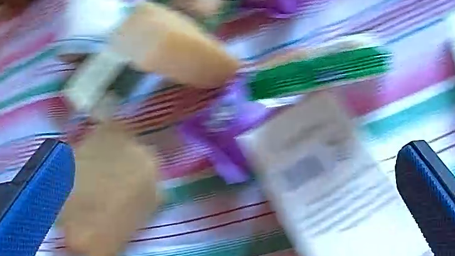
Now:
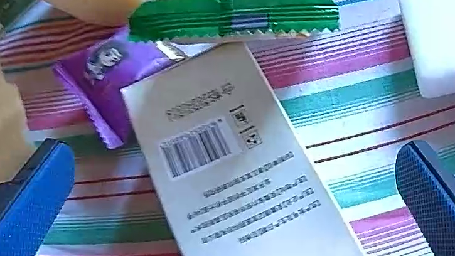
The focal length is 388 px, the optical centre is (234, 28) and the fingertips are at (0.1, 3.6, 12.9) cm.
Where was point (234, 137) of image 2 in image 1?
[328, 158]
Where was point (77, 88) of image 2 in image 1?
[200, 141]
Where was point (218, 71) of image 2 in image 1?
[311, 111]
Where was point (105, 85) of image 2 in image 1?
[224, 135]
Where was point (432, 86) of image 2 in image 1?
out of view
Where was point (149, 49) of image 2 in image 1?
[257, 104]
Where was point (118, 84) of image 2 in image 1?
[234, 133]
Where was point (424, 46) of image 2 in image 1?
out of view
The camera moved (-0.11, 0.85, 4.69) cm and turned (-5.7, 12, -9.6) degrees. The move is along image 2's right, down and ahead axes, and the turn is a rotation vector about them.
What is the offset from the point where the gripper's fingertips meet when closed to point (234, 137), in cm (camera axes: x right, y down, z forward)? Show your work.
In image 1: (328, 158)
Lens distortion: too large to triangulate
Estimated depth ≈ 12.1 cm
Right of the camera = (x − centre x) × depth / focal length = (234 − 234) × 12.1 / 388 = 0.0 cm
Down from the camera = (y − centre y) × depth / focal length = (137 − 28) × 12.1 / 388 = 3.4 cm
From the fingertips = (right, down, depth) − fingertips = (0.0, 3.4, 12.1) − (0.1, 3.6, 12.9) = (-0.1, -0.2, -0.8) cm
Between the fingers? yes
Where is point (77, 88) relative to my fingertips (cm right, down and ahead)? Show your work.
In image 1: (200, 141)
Lens distortion: too large to triangulate
Estimated depth ≈ 16.4 cm
Right of the camera ≈ -7.1 cm
Down from the camera ≈ 2.7 cm
From the fingertips = (right, down, depth) − fingertips = (-7.1, 2.7, 16.4) − (0.1, 3.6, 12.9) = (-7.2, -0.9, 3.5) cm
Between the fingers? no
